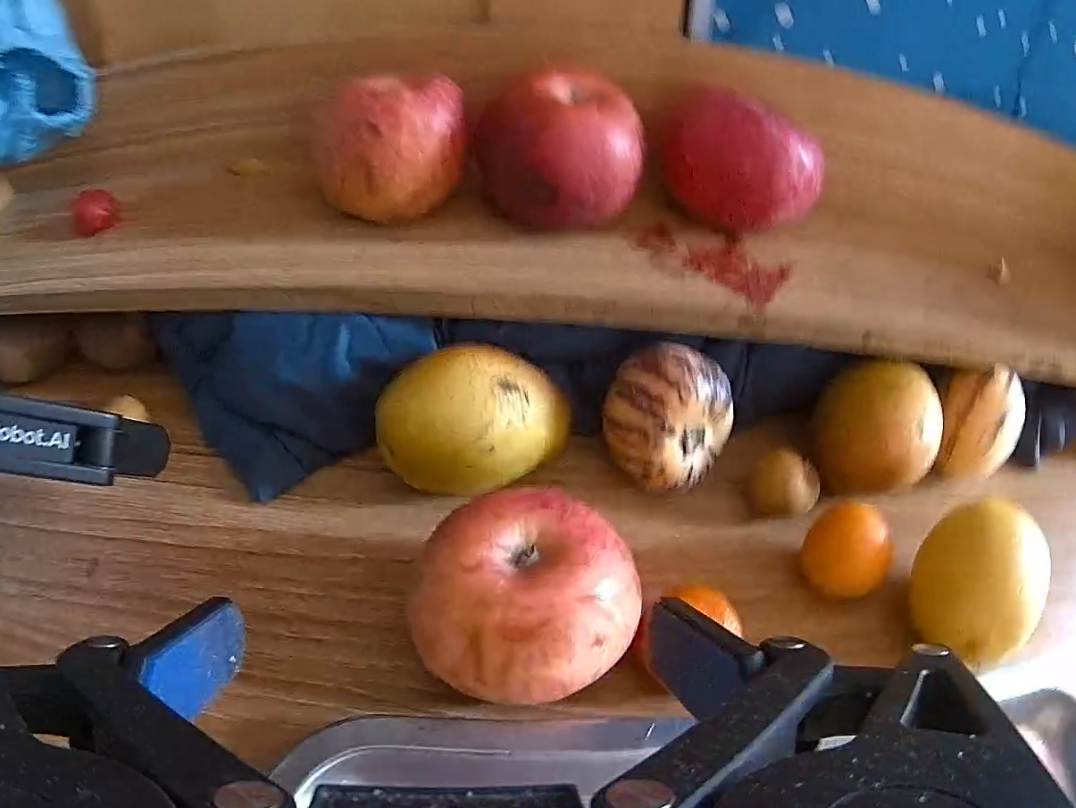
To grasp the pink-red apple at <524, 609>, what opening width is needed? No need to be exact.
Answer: approximately 6 cm
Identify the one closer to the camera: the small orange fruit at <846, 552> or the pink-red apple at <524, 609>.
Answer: the pink-red apple
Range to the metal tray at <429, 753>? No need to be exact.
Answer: approximately 17 cm
